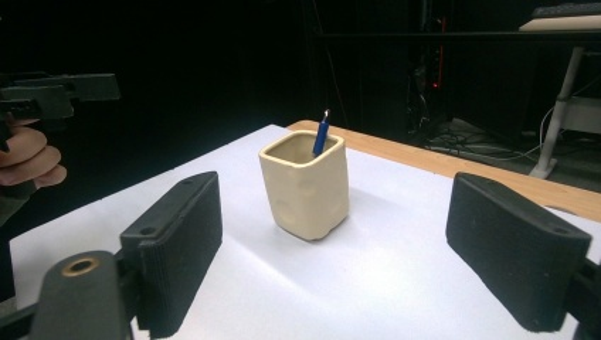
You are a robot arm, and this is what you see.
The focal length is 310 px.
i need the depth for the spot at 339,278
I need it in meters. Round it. 0.32 meters.
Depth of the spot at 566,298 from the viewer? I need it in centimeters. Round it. 6 centimeters.
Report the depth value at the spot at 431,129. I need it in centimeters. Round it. 202 centimeters.
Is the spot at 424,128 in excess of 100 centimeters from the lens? Yes.
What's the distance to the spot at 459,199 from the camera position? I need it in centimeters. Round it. 9 centimeters.
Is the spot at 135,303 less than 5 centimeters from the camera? No.
